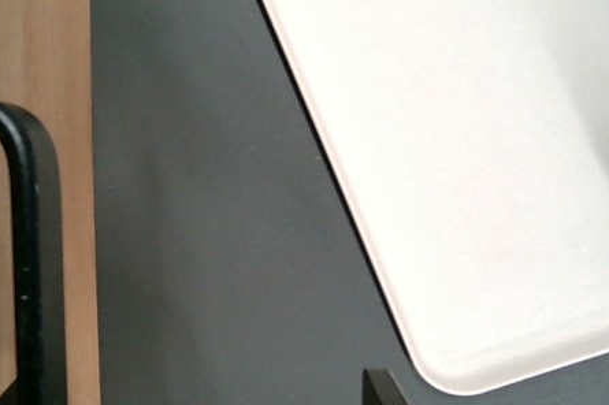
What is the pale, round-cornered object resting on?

It is resting on a flat dark grey surface.

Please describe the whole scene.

A white, tray-like object with a rounded corner lies at an angle on a dark grey surface. A light brown wood-look strip runs down the left side, with a curved black bar in front of it. A small dark piece pokes in at the bottom edge, probably part of the gripper.

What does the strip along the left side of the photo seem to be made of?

It seems to be made of light brown wood or a wood-look material.

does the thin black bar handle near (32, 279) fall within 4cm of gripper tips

Nope.

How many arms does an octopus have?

An octopus has eight arms.

